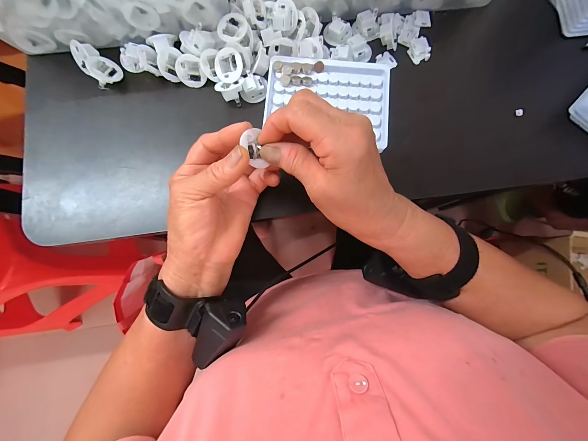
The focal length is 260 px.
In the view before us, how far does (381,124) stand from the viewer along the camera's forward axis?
0.889 feet

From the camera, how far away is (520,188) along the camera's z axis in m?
0.899

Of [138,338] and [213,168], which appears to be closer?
[213,168]

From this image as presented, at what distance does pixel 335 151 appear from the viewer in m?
0.166

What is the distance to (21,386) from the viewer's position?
42.21 inches

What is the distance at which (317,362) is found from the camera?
0.193 metres

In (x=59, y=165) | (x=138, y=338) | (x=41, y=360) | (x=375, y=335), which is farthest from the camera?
(x=41, y=360)

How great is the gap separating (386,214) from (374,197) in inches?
0.81

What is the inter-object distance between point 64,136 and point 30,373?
4.631 feet

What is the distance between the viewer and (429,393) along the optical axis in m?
0.162

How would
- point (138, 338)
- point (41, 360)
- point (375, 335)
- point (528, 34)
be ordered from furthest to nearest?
point (41, 360) > point (528, 34) > point (138, 338) > point (375, 335)

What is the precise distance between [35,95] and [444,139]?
0.461 meters

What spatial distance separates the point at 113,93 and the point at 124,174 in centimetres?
10.0

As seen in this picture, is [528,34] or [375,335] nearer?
[375,335]

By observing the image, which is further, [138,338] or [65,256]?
[65,256]

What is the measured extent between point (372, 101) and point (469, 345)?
0.242 metres

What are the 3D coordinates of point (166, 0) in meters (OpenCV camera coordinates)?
(-0.125, -0.216, 0.252)

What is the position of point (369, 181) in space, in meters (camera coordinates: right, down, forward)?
(0.052, -0.027, 0.176)

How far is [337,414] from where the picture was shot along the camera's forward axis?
0.162 metres

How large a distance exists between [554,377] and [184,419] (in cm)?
26.0

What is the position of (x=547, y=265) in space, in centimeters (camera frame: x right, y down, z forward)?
(45.1, 7.9, 45.4)

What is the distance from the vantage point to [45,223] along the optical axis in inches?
10.76

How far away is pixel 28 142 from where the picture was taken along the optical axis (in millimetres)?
280
